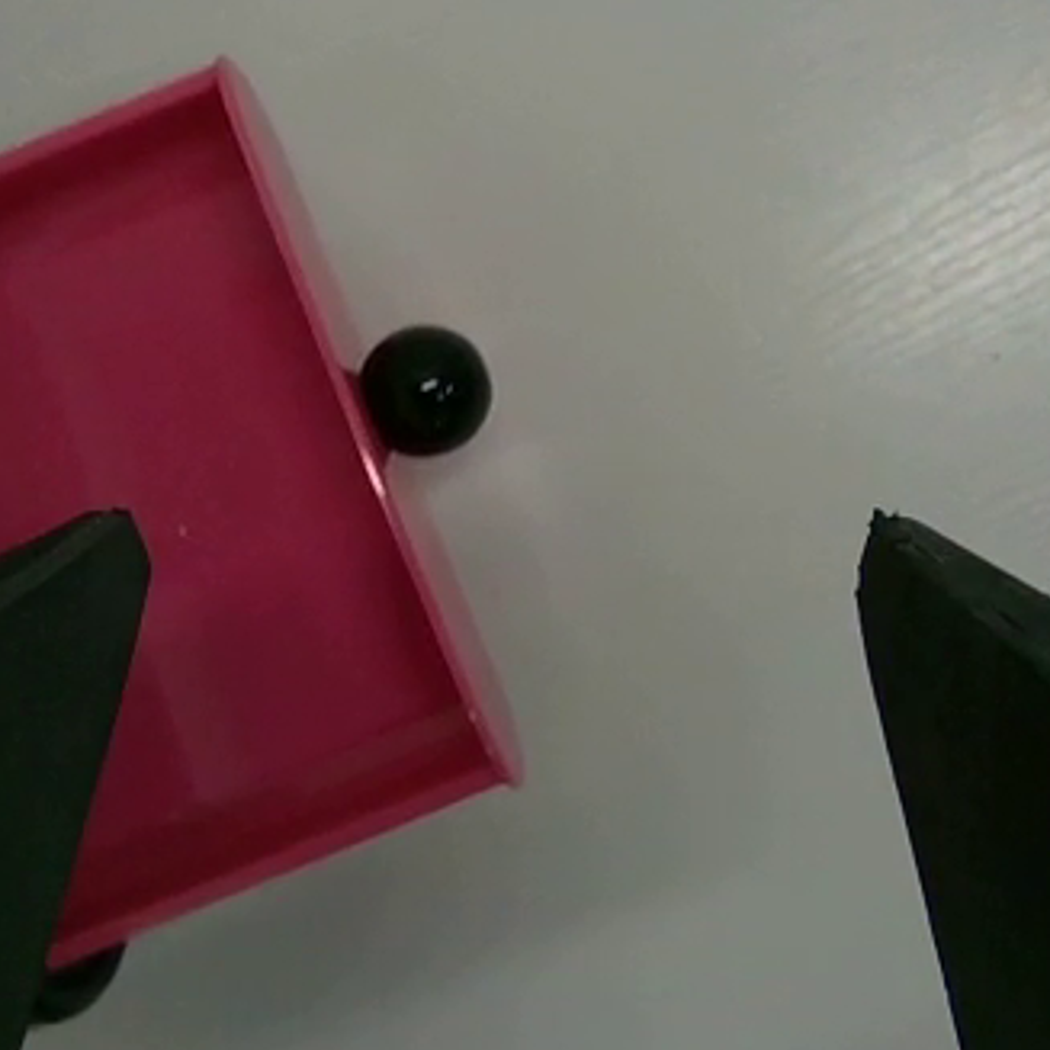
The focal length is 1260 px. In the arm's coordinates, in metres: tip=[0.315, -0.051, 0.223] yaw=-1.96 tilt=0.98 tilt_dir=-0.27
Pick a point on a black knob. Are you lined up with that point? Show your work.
Black knob: at (422, 380)
Where the gripper would land if lowered vertically: (648, 523)
Error right in the image: about -0.041 m
Error up in the image: about 0.032 m
Image right, in the arm's axes = (cos(yaw), sin(yaw)) = (cos(-1.96), sin(-1.96)) = (-0.379, -0.925)
Image up, in the arm's axes = (-sin(yaw), cos(yaw)) = (0.925, -0.379)
Move = error right * image right + error up * image up = -0.041 * (-0.379, -0.925) + 0.032 * (0.925, -0.379) = (0.045, 0.026) m
Target = tip + move = (0.315, -0.051) + (0.045, 0.026) = (0.360, -0.025) m
Distance to move = sqrt(0.045^2 + 0.026^2) = 0.052 m
Lined up (within 0.02 m)? 0.052 >= 0.02, so no
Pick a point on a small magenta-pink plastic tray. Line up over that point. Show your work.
Small magenta-pink plastic tray: at (94, 319)
Where the gripper would land if lowered vertically: (648, 523)
Error right in the image: about -0.124 m
Error up in the image: about 0.049 m
Image right, in the arm's axes = (cos(yaw), sin(yaw)) = (cos(-1.96), sin(-1.96)) = (-0.379, -0.925)
Image up, in the arm's axes = (-sin(yaw), cos(yaw)) = (0.925, -0.379)
Move = error right * image right + error up * image up = -0.124 * (-0.379, -0.925) + 0.049 * (0.925, -0.379) = (0.092, 0.096) m
Target = tip + move = (0.315, -0.051) + (0.092, 0.096) = (0.407, 0.045) m
Distance to move = sqrt(0.092^2 + 0.096^2) = 0.133 m
Lined up before the move (within 0.02 m)? 0.133 >= 0.02, so no
